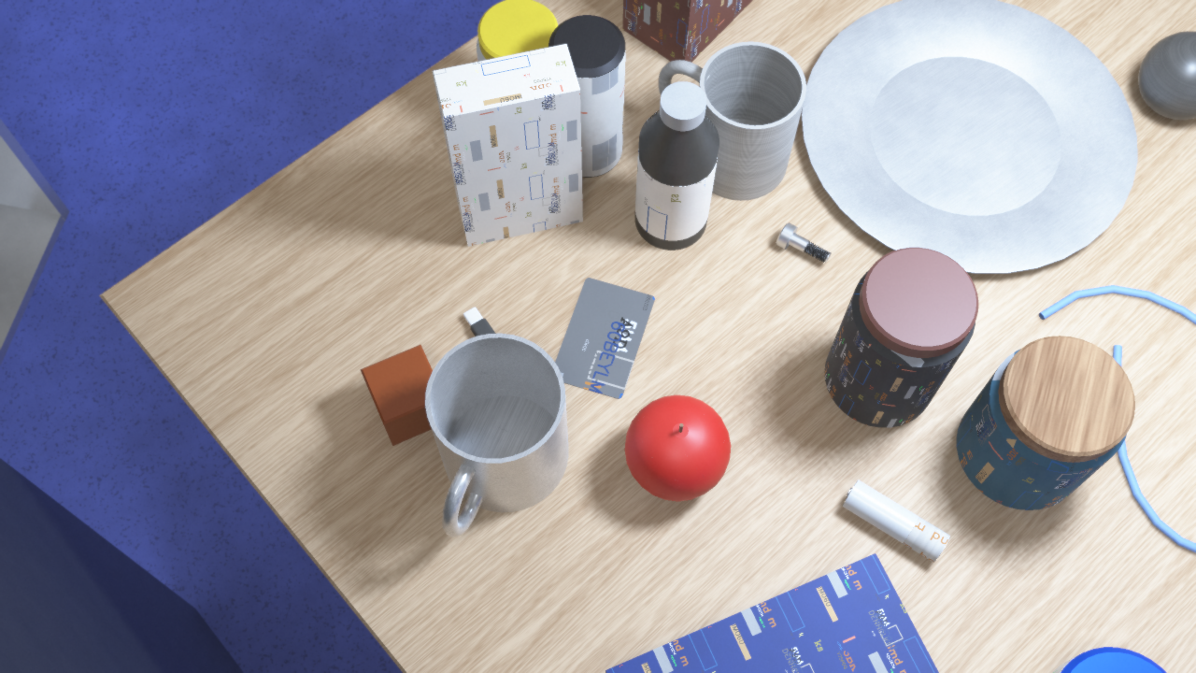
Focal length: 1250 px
Q: The jar at (x=901, y=336) closer than the bolt at (x=801, y=243)? Yes or no?
A: yes
Q: The bolt at (x=801, y=243) from the card at (x=604, y=337), distance?
A: 163 millimeters
Q: How much distance separates the camera from the card at (x=604, y=337)?
A: 904 millimeters
Q: Which has the larger distance to the camera, the spot at pixel (x=39, y=667) or the spot at pixel (x=1169, y=51)?
A: the spot at pixel (x=1169, y=51)
